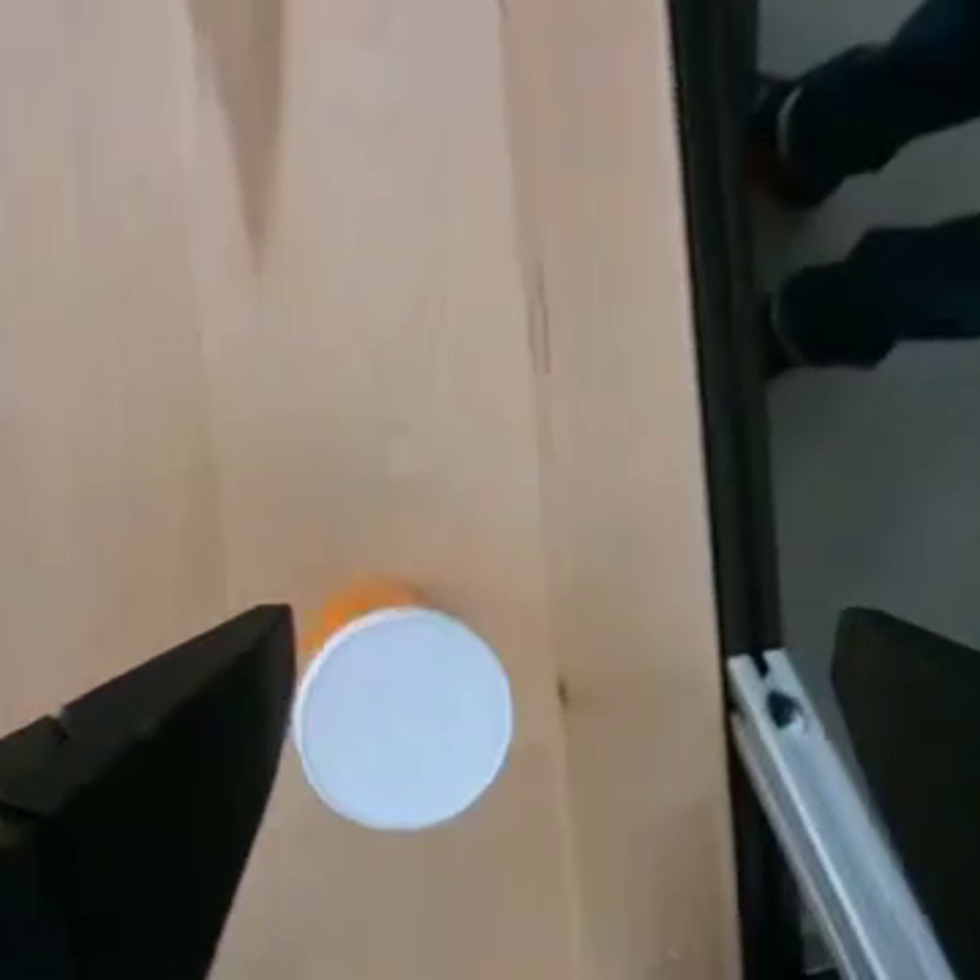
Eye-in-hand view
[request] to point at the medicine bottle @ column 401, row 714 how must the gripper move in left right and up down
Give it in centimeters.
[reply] 3.3 cm to the left, 5.5 cm down
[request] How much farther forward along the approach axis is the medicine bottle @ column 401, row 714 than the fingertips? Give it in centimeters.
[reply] approximately 6.8 cm
